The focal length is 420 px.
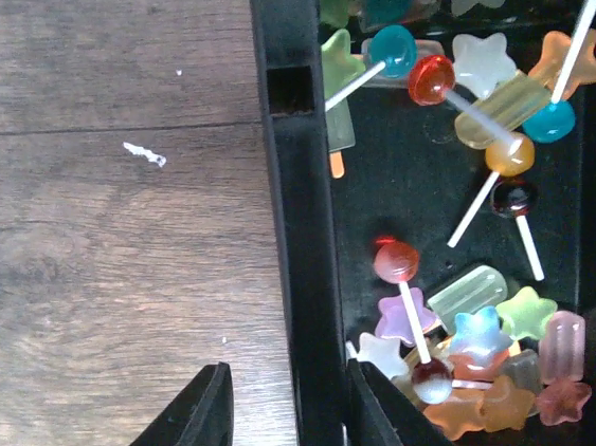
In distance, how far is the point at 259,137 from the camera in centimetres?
14.1

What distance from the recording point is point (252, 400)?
0.157 m

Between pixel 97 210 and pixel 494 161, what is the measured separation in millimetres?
135

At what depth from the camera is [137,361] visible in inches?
5.94

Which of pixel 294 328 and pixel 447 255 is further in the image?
pixel 447 255

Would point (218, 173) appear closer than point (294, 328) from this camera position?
No

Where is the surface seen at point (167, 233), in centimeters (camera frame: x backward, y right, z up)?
(-14.4, -4.6, -0.4)

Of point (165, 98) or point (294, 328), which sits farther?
point (165, 98)

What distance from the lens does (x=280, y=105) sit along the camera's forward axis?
6.4 cm

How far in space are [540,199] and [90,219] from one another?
0.512 feet

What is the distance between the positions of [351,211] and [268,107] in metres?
0.083

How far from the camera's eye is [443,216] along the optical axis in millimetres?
145

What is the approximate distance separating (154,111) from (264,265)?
0.064 metres

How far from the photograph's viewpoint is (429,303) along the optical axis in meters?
0.148

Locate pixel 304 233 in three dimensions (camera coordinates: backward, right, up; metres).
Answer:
(-0.068, 0.001, -0.002)

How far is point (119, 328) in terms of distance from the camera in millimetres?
148

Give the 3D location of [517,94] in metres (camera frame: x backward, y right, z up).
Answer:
(-0.134, 0.069, 0.041)

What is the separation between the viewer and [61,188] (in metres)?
0.139

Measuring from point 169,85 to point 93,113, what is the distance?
0.089ft

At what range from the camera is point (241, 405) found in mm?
157
